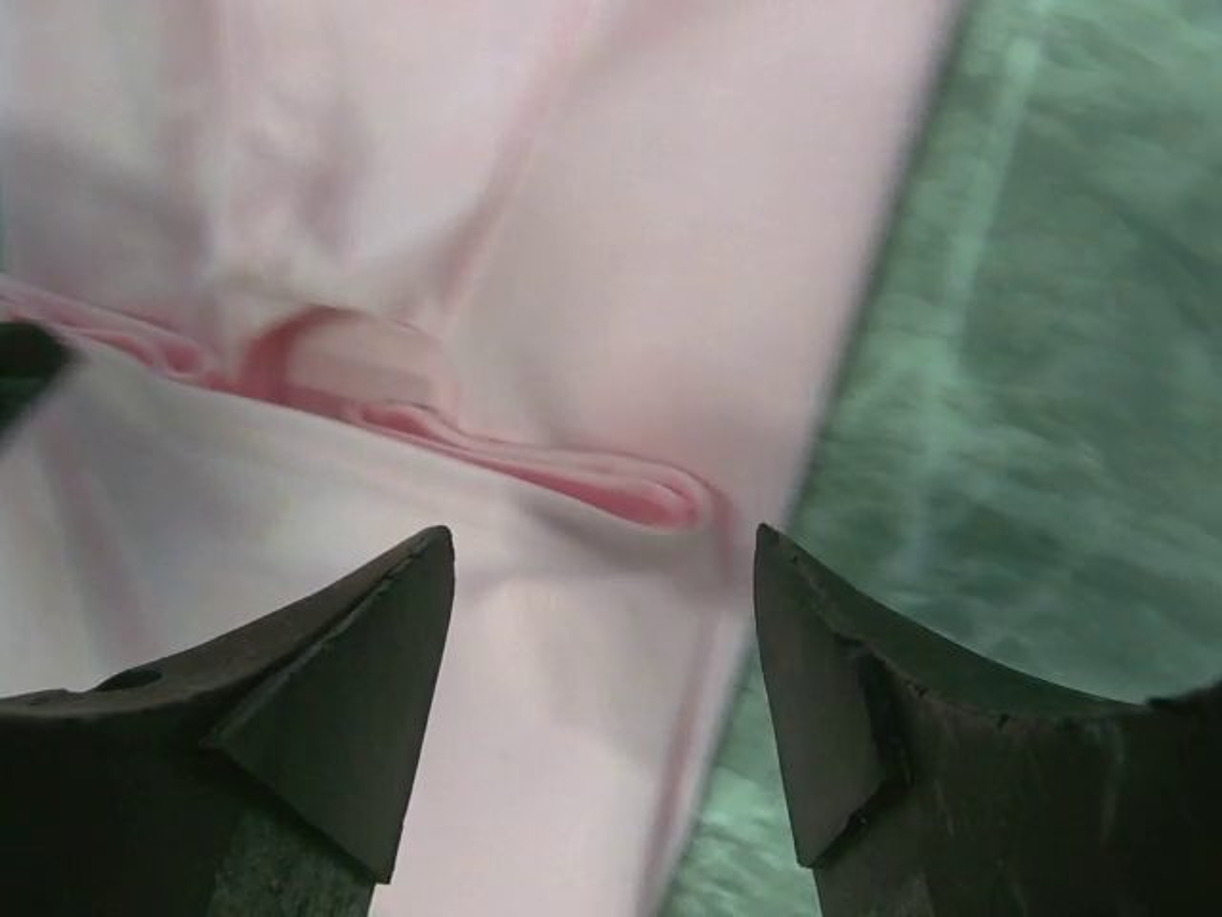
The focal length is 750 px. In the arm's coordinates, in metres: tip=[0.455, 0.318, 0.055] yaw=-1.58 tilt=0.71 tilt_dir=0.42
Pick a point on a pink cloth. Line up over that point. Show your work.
Pink cloth: at (548, 243)
Going straight down, the gripper lands at: (651, 502)
Gap right in the image ≈ -0.025 m
Gap up in the image ≈ 0.060 m
Image right, in the arm's axes = (cos(yaw), sin(yaw)) = (cos(-1.58), sin(-1.58)) = (-0.009, -1.000)
Image up, in the arm's axes = (-sin(yaw), cos(yaw)) = (1.000, -0.009)
Move = gap right · image right + gap up · image up = -0.025 · (-0.009, -1.000) + 0.060 · (1.000, -0.009) = (0.060, 0.024) m
New position = tip + move = (0.455, 0.318) + (0.060, 0.024) = (0.515, 0.342) m
Length of the move = √(0.060² + 0.024²) = 0.065 m
Lined up to begin with (within 0.02 m)? 0.065 ≥ 0.02, so no
